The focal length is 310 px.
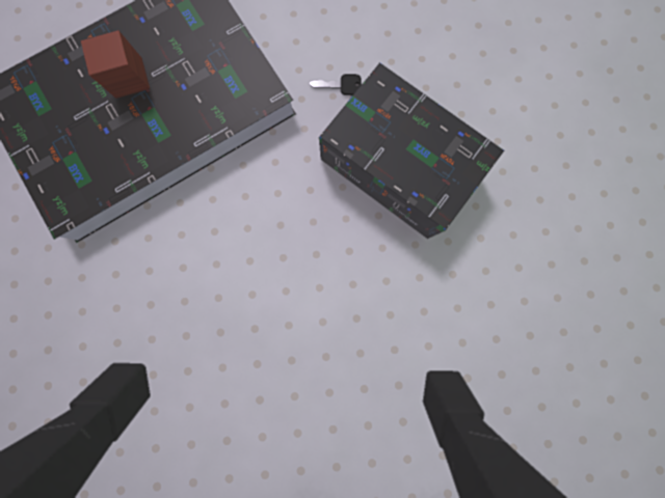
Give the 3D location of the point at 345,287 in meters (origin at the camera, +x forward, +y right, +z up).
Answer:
(0.250, 0.011, -0.032)

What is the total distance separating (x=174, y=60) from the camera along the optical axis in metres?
0.248

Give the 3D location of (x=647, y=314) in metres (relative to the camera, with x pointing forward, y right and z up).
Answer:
(0.248, 0.254, -0.053)

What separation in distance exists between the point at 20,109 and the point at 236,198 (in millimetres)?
180

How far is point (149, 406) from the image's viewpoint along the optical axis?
0.786 ft

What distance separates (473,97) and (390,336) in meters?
0.217

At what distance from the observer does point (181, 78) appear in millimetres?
247

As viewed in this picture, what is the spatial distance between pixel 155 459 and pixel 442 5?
448mm

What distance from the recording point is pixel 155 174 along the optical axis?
0.238 metres

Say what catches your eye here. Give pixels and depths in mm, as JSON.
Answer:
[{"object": "key", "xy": [343, 84], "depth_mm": 266}, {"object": "book", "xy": [142, 133], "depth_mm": 241}, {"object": "box", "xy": [407, 151], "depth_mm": 219}, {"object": "block", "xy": [114, 64], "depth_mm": 218}]

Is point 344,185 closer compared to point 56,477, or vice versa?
point 56,477

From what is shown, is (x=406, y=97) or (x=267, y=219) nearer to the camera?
(x=406, y=97)

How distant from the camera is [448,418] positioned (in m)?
0.069

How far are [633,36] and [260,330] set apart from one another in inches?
16.32

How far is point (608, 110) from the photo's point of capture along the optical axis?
268 mm

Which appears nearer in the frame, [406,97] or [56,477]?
[56,477]

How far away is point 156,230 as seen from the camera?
255mm

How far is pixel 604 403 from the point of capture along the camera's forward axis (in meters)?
0.241
